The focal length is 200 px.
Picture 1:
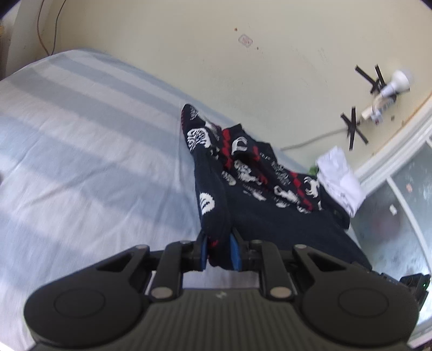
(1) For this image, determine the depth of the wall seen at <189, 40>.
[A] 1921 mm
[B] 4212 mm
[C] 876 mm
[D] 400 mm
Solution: [D]
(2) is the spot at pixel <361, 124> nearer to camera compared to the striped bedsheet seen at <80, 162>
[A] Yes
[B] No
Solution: [B]
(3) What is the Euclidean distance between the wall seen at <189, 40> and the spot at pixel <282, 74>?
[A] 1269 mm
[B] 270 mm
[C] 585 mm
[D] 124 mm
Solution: [B]
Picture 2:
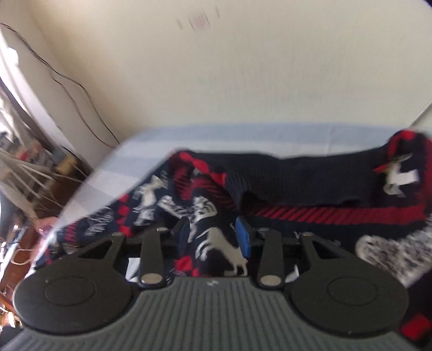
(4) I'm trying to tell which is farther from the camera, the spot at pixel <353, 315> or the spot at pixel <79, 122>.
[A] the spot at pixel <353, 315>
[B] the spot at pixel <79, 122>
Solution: [B]
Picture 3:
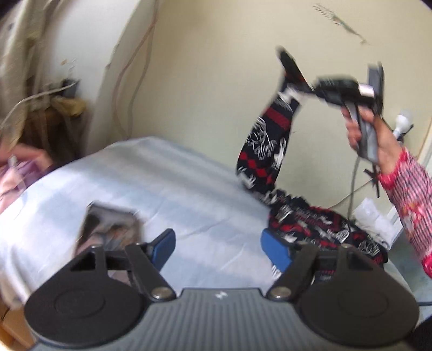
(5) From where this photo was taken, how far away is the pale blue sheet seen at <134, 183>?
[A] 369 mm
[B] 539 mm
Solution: [A]
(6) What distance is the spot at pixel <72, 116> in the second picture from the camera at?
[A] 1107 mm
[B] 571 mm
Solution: [B]
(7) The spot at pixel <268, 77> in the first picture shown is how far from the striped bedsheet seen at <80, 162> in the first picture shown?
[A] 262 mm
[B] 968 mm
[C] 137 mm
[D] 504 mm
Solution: [D]
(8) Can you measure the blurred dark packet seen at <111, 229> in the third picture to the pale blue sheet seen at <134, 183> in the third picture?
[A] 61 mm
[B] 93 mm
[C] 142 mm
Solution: [C]
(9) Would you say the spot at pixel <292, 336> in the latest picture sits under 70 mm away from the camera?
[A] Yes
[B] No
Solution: [A]
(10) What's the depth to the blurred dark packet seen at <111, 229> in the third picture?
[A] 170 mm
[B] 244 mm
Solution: [B]
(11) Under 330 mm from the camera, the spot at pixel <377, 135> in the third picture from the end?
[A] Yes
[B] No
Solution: [B]
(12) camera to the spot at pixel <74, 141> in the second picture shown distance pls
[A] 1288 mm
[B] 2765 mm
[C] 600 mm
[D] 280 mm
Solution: [C]
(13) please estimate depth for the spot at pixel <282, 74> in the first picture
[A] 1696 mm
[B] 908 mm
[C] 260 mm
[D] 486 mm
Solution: [D]
